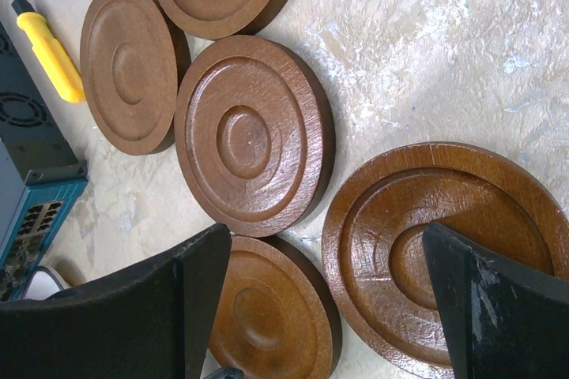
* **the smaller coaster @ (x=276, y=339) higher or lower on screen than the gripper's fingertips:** lower
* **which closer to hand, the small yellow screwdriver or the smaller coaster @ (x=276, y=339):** the smaller coaster
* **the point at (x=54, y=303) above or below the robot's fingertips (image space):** below
